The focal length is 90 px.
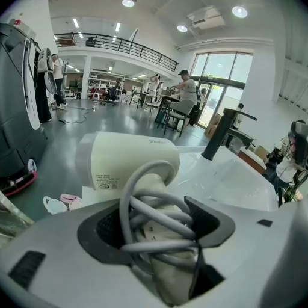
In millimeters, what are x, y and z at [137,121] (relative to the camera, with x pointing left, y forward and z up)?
(410, 2138, 807)

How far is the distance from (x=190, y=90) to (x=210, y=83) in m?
3.173

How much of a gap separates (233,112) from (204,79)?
5.534 metres

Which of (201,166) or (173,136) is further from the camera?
(173,136)

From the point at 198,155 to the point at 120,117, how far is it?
7.487ft

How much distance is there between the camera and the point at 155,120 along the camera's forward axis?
241.3 centimetres

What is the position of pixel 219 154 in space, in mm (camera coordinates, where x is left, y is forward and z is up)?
(-302, 363, -5)

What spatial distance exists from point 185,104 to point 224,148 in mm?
1334

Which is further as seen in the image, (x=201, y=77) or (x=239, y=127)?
(x=201, y=77)

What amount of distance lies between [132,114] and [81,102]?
2.425 m

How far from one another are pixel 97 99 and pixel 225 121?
508.3cm

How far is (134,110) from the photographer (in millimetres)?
3169

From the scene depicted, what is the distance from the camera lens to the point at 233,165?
0.318 meters

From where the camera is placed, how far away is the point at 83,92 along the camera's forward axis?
329.7 cm

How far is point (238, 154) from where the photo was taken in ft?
2.833

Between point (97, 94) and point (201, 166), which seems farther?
point (97, 94)

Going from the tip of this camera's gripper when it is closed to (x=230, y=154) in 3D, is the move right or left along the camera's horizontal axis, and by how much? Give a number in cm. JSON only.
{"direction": "right", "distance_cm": 42.6}

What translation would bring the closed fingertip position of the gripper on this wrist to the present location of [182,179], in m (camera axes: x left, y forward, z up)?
(-0.055, 0.091, -0.006)

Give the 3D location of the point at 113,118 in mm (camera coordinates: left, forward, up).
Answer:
(930, 1901, 801)

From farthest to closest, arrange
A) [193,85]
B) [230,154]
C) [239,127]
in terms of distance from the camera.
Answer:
[239,127], [193,85], [230,154]

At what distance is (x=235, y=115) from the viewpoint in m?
0.200

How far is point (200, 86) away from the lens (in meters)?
3.832

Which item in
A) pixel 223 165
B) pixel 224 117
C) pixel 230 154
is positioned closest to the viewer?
pixel 224 117

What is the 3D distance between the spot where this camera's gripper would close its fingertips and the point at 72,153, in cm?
99.8

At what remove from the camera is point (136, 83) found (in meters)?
5.559

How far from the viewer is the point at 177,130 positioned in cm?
236.8
